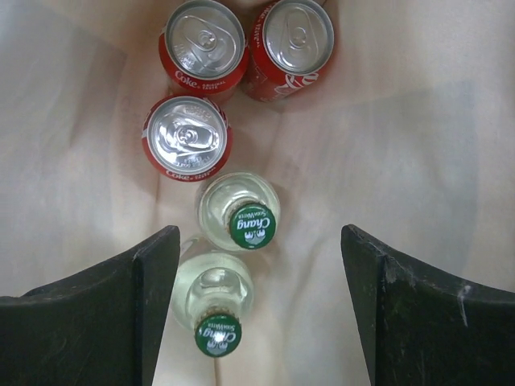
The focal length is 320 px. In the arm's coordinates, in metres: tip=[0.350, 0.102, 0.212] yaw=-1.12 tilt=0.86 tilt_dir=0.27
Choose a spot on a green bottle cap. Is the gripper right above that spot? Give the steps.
Green bottle cap: at (253, 224)
Where the gripper would land: (250, 222)
Gap right in the image ≈ 0.001 m
Gap up in the image ≈ -0.002 m
Image right, in the arm's axes = (cos(yaw), sin(yaw)) = (cos(-1.12), sin(-1.12)) = (0.436, -0.900)
Image up, in the arm's axes = (-sin(yaw), cos(yaw)) = (0.900, 0.436)
Move = gap right × image right + gap up × image up = 0.001 × (0.436, -0.900) + (-0.002) × (0.900, 0.436) = (-0.001, -0.002) m
Goal = tip + move = (0.350, 0.102) + (-0.001, -0.002) = (0.349, 0.100) m
Distance to move = √((-0.001)² + (-0.002)²) = 0.002 m
Lined up (within 0.02 m)? 0.002 < 0.02, so yes
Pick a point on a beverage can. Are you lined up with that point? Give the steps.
Beverage can: at (187, 138)
Where the gripper would land: (250, 222)
Gap right in the image ≈ -0.035 m
Gap up in the image ≈ 0.052 m
Image right, in the arm's axes = (cos(yaw), sin(yaw)) = (cos(-1.12), sin(-1.12)) = (0.436, -0.900)
Image up, in the arm's axes = (-sin(yaw), cos(yaw)) = (0.900, 0.436)
Move = gap right × image right + gap up × image up = -0.035 × (0.436, -0.900) + 0.052 × (0.900, 0.436) = (0.032, 0.054) m
Goal = tip + move = (0.350, 0.102) + (0.032, 0.054) = (0.382, 0.156) m
Distance to move = √(0.032² + 0.054²) = 0.063 m
Lined up (within 0.02 m)? 0.063 ≥ 0.02, so no
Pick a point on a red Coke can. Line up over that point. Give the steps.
Red Coke can: at (292, 39)
Where the gripper would land: (250, 222)
Gap right in the image ≈ 0.040 m
Gap up in the image ≈ 0.126 m
Image right, in the arm's axes = (cos(yaw), sin(yaw)) = (cos(-1.12), sin(-1.12)) = (0.436, -0.900)
Image up, in the arm's axes = (-sin(yaw), cos(yaw)) = (0.900, 0.436)
Move = gap right × image right + gap up × image up = 0.040 × (0.436, -0.900) + 0.126 × (0.900, 0.436) = (0.131, 0.019) m
Goal = tip + move = (0.350, 0.102) + (0.131, 0.019) = (0.481, 0.121) m
Distance to move = √(0.131² + 0.019²) = 0.132 m
Lined up to begin with (within 0.02 m)? 0.132 ≥ 0.02, so no
